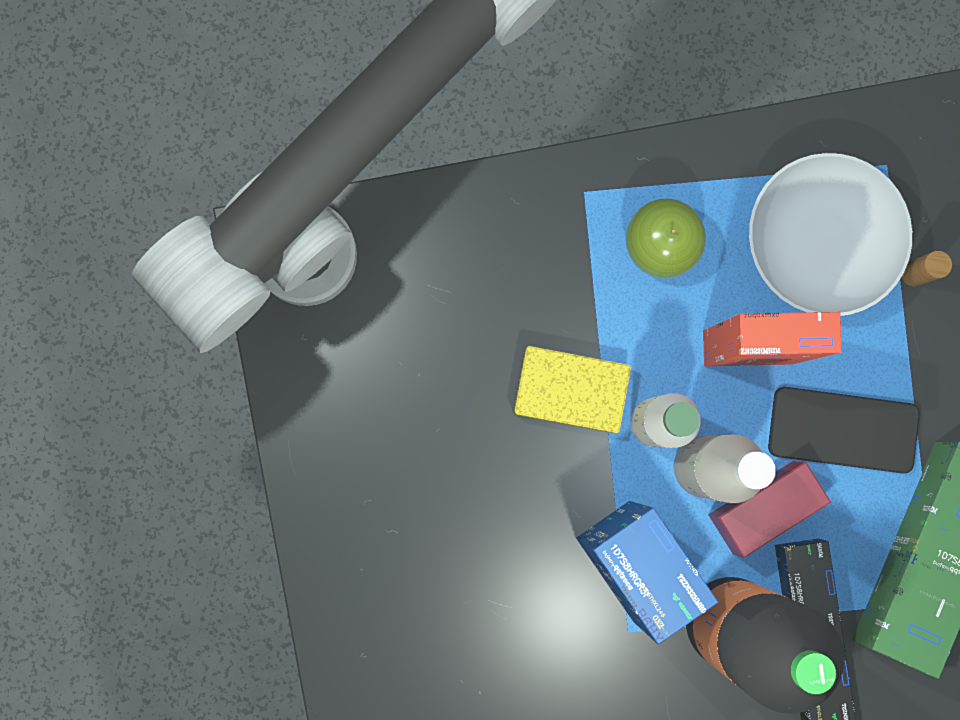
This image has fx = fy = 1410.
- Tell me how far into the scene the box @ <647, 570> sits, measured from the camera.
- 1.21 m.
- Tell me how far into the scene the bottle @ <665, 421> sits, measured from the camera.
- 1.22 m.
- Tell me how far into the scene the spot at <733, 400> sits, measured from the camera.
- 1.38 m.
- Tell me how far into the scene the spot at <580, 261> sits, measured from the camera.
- 1.39 m.
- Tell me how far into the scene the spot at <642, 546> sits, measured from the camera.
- 1.21 m.
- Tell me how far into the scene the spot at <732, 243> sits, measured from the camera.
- 1.39 m.
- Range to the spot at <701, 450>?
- 1.25 m.
